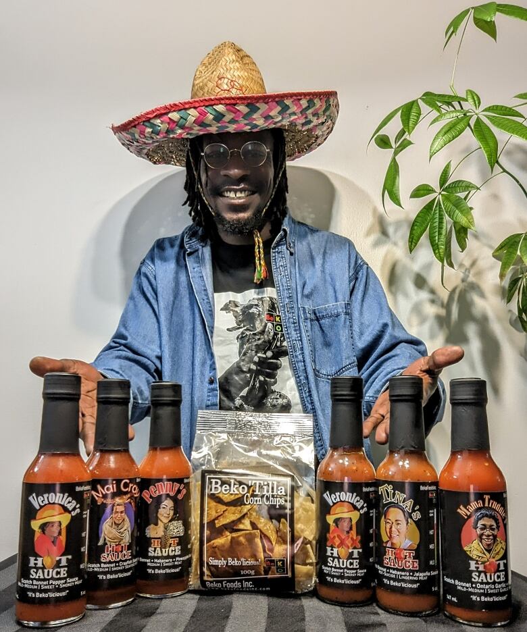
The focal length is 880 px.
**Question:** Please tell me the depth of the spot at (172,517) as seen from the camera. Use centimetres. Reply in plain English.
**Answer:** It's about 65.3 cm away.

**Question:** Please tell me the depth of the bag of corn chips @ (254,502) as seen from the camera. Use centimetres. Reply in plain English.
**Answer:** It's about 66.3 cm away.

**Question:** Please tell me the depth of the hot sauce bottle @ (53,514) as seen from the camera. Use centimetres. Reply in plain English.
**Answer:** It's about 61.0 cm away.

